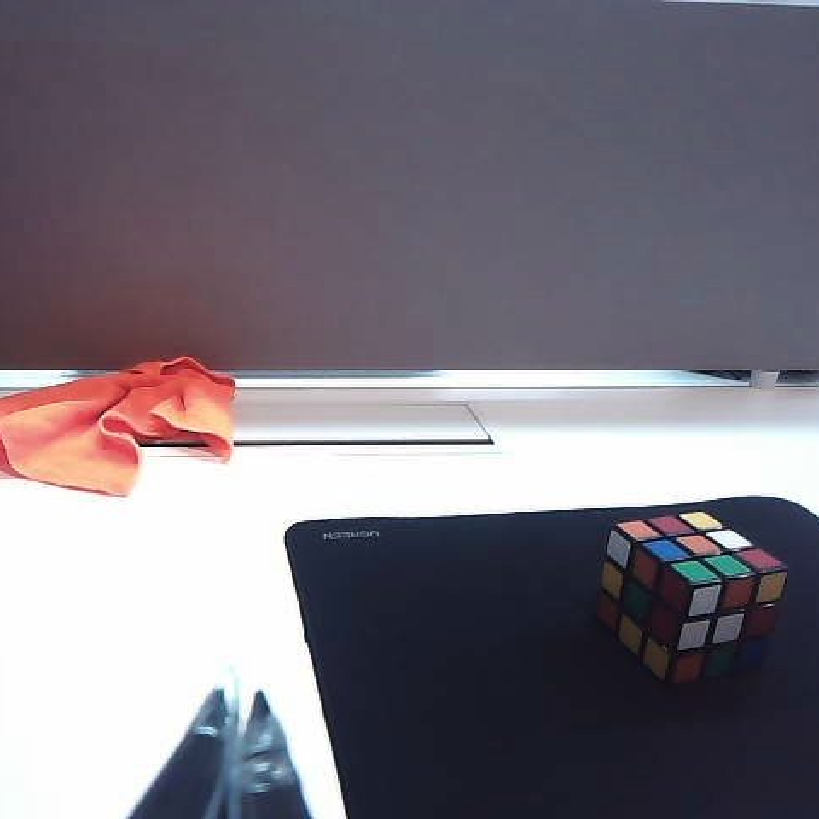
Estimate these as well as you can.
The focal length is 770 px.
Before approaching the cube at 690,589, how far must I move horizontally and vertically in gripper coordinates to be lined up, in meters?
It's 0.176 metres to the right and 0.159 metres down.
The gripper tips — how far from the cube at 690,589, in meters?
That's about 0.312 metres.
